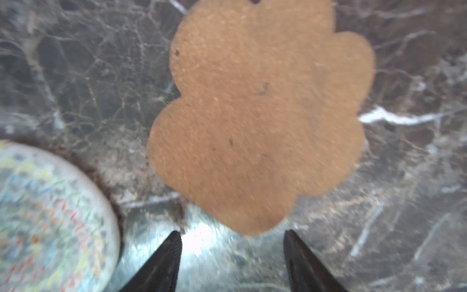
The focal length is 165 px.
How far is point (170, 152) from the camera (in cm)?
8.6
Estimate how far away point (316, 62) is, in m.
0.09
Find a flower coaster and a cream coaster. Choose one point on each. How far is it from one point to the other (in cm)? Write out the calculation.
Flower coaster: pixel (260, 121), depth: about 8.8 cm
Cream coaster: pixel (50, 214), depth: about 8.6 cm
Gap in the image plane: about 12.0 cm
Depth gap = 8.8 - 8.6 = 0.2 cm
Distance = sqrt(gap in the image plane^2 + depth gap^2) = sqrt(12.0^2 + 0.2^2) = 12.0 cm
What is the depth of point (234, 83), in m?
0.08
